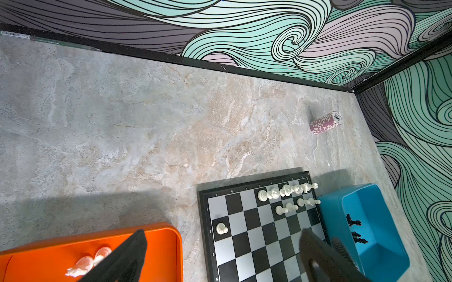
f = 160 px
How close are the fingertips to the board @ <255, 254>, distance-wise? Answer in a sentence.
The gap from the gripper tips to the board @ <255, 254> is around 232 mm.
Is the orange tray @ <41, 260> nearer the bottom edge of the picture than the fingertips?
Yes.
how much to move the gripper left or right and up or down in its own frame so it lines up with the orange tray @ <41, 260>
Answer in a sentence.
The gripper should go 214 mm to the left and 112 mm down.
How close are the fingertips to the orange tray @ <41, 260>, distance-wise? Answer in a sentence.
The gap from the gripper tips to the orange tray @ <41, 260> is around 247 mm.
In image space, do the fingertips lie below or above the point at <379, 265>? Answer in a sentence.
The fingertips appear above the point at <379, 265> in the picture.
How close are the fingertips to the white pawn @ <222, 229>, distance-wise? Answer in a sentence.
The gap from the gripper tips to the white pawn @ <222, 229> is around 186 mm.
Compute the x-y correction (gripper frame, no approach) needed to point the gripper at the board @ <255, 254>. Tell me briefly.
Move 59 mm to the right and 197 mm down.
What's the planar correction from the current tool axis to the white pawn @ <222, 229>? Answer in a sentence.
Move the gripper 1 mm to the right and 147 mm down.
